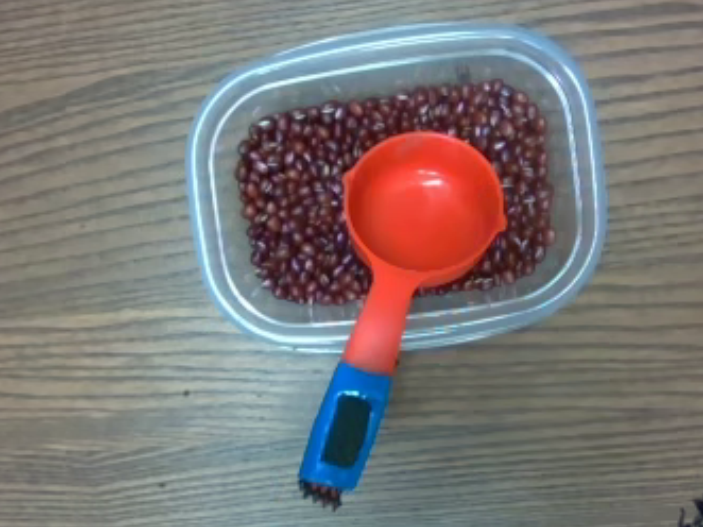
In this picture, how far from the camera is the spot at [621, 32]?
Roughly 33.3 centimetres
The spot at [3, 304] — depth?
Roughly 35.9 centimetres
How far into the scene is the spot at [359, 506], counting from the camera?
Roughly 34.5 centimetres
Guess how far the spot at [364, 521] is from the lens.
Roughly 34.5 centimetres
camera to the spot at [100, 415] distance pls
Roughly 35.5 centimetres
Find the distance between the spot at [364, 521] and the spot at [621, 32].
Roughly 26.8 centimetres
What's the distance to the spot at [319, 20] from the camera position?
Roughly 34.4 centimetres
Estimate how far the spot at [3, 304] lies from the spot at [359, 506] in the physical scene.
Roughly 21.5 centimetres
